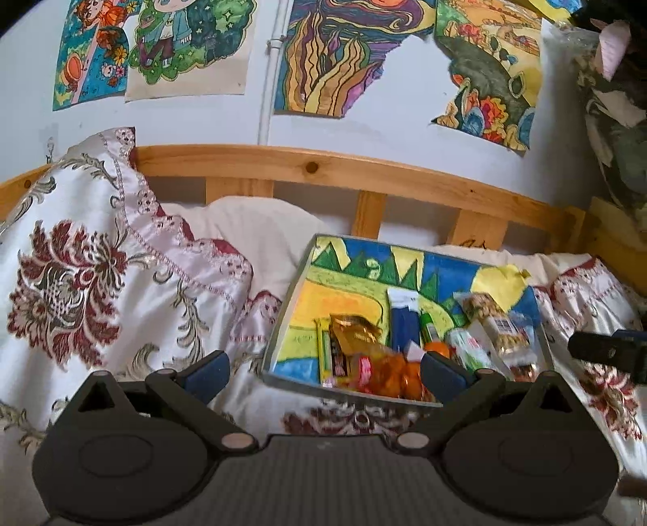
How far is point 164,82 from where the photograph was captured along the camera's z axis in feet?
1.358

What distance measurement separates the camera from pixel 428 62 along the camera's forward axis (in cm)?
42.2

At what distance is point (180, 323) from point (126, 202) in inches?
8.43

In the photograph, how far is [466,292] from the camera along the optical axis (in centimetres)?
41.1

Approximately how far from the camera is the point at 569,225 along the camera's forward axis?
511mm

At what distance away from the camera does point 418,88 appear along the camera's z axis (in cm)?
45.0

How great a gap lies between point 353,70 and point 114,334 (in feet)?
1.761

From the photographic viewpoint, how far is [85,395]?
64 millimetres

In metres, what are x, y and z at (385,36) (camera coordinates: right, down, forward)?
(0.107, -0.439, 0.397)

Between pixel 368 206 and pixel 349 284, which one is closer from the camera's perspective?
pixel 349 284

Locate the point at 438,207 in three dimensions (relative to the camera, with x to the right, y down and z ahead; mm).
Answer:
(212, -140, 528)

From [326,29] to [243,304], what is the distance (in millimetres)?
483

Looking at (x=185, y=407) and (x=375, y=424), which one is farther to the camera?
(x=375, y=424)

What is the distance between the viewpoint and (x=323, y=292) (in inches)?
16.53

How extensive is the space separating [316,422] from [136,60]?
0.683 metres

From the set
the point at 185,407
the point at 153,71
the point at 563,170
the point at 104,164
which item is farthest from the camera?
the point at 563,170

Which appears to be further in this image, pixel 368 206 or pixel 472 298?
pixel 368 206

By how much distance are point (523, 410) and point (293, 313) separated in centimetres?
33.9

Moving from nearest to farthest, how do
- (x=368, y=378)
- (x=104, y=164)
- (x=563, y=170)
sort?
(x=368, y=378) → (x=104, y=164) → (x=563, y=170)

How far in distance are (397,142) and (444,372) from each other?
496 millimetres

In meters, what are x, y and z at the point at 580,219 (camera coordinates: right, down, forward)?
(0.576, -0.139, 0.486)

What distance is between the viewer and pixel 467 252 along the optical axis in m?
0.502

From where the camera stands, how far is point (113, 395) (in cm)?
6.6
